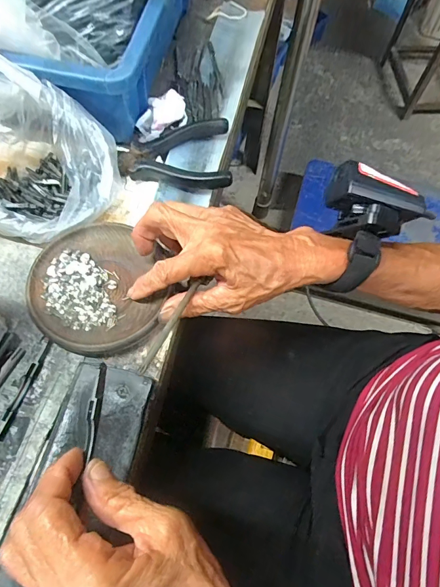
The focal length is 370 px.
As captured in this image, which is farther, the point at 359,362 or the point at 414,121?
the point at 414,121

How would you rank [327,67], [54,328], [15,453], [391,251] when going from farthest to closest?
[327,67], [391,251], [54,328], [15,453]

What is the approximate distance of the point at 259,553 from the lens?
0.950 ft

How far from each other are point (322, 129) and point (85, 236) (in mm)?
1283

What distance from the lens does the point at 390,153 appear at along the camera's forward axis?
1397mm

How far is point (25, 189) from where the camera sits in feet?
1.114

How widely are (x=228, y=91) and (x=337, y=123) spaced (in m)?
1.129

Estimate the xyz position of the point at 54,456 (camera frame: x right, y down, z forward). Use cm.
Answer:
(-11.0, 11.0, 22.9)

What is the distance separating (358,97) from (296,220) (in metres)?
0.741

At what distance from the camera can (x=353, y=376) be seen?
14.45 inches

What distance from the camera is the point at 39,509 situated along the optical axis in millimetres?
140

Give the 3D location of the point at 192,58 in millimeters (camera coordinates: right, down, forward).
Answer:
(-32, -258, 458)

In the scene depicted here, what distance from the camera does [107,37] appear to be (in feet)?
1.230

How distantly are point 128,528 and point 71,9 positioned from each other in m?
0.419

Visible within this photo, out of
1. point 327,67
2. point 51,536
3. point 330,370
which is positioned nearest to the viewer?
point 51,536

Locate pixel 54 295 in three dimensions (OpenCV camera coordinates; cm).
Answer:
(-13.2, 0.5, 29.1)

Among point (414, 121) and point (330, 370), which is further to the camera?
point (414, 121)

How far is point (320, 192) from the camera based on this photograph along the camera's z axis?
1087 mm

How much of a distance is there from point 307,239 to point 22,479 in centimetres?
26.9

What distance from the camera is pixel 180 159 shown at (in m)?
0.375

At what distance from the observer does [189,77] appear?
431mm

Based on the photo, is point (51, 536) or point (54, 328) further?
point (54, 328)

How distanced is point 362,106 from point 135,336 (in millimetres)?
1500
